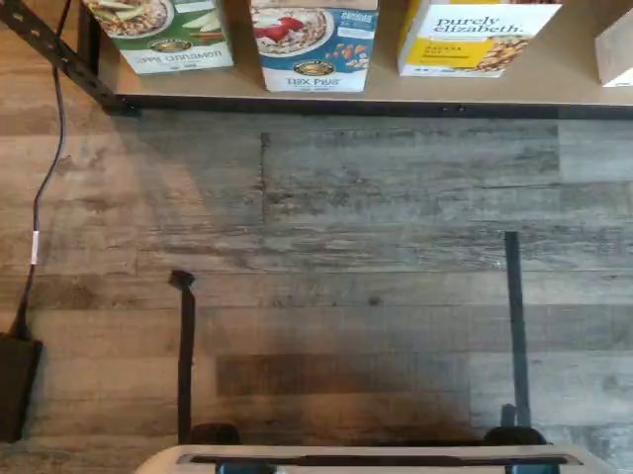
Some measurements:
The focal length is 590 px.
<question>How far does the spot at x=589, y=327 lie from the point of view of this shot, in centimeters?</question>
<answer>83.5 centimeters or so.</answer>
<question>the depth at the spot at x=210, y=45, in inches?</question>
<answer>Maybe 27.7 inches.</answer>
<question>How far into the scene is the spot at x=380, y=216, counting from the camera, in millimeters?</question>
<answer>Close to 844 millimeters.</answer>
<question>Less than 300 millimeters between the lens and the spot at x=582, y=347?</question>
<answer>no</answer>
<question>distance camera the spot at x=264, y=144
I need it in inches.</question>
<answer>Its depth is about 33.5 inches.</answer>
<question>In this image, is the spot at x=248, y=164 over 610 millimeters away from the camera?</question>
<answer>yes</answer>
